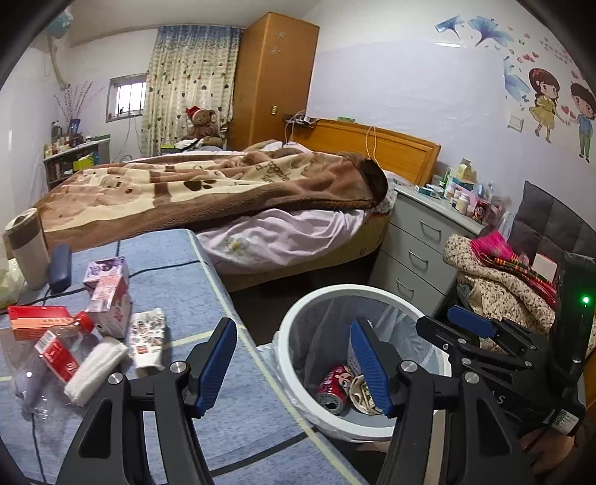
**Question:** Distance from camera to the blue cloth-covered table at <208, 284>: does it exceed 0.5 m?
**Answer:** no

**Question:** What's the distance to the printed soft wrapper at <147, 338> from the camera position (m)?
**Answer:** 0.197 m

**Question:** How far away from the viewer does pixel <441, 246> sit (m)?
**Answer:** 0.722 m

